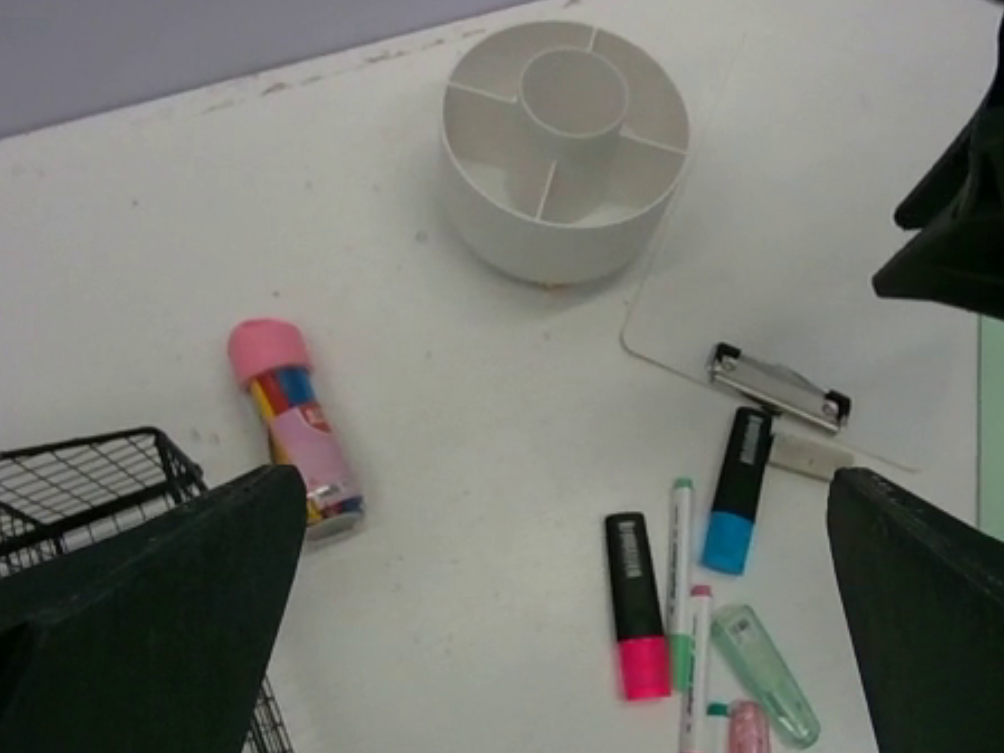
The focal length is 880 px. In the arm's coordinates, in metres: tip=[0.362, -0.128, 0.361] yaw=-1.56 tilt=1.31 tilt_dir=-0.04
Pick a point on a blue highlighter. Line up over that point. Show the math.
Blue highlighter: pixel (750, 443)
Where the gripper would land: (480, 681)
Gap right in the image ≈ 0.158 m
Gap up in the image ≈ 0.140 m
Image right, in the arm's axes = (cos(yaw), sin(yaw)) = (cos(-1.56), sin(-1.56)) = (0.011, -1.000)
Image up, in the arm's axes = (-sin(yaw), cos(yaw)) = (1.000, 0.011)
Move = gap right × image right + gap up × image up = 0.158 × (0.011, -1.000) + 0.140 × (1.000, 0.011) = (0.142, -0.156) m
New position = tip + move = (0.362, -0.128) + (0.142, -0.156) = (0.504, -0.284) m
Distance to move = √(0.142² + (-0.156)²) = 0.211 m
Already lined up (within 0.02 m)? 0.211 ≥ 0.02, so no
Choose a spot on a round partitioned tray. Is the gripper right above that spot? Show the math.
Round partitioned tray: pixel (564, 119)
Where the gripper would land: (480, 681)
Gap right in the image ≈ 0.028 m
Gap up in the image ≈ 0.299 m
Image right, in the arm's axes = (cos(yaw), sin(yaw)) = (cos(-1.56), sin(-1.56)) = (0.011, -1.000)
Image up, in the arm's axes = (-sin(yaw), cos(yaw)) = (1.000, 0.011)
Move = gap right × image right + gap up × image up = 0.028 × (0.011, -1.000) + 0.299 × (1.000, 0.011) = (0.299, -0.025) m
New position = tip + move = (0.362, -0.128) + (0.299, -0.025) = (0.661, -0.153) m
Distance to move = √(0.299² + (-0.025)²) = 0.300 m
Lined up (within 0.02 m)? 0.300 ≥ 0.02, so no
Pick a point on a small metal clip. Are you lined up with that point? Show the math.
Small metal clip: pixel (783, 392)
Where the gripper would land: (480, 681)
Gap right in the image ≈ 0.185 m
Gap up in the image ≈ 0.180 m
Image right, in the arm's axes = (cos(yaw), sin(yaw)) = (cos(-1.56), sin(-1.56)) = (0.011, -1.000)
Image up, in the arm's axes = (-sin(yaw), cos(yaw)) = (1.000, 0.011)
Move = gap right × image right + gap up × image up = 0.185 × (0.011, -1.000) + 0.180 × (1.000, 0.011) = (0.182, -0.183) m
New position = tip + move = (0.362, -0.128) + (0.182, -0.183) = (0.544, -0.311) m
Distance to move = √(0.182² + (-0.183)²) = 0.258 m
Lined up (within 0.02 m)? 0.258 ≥ 0.02, so no
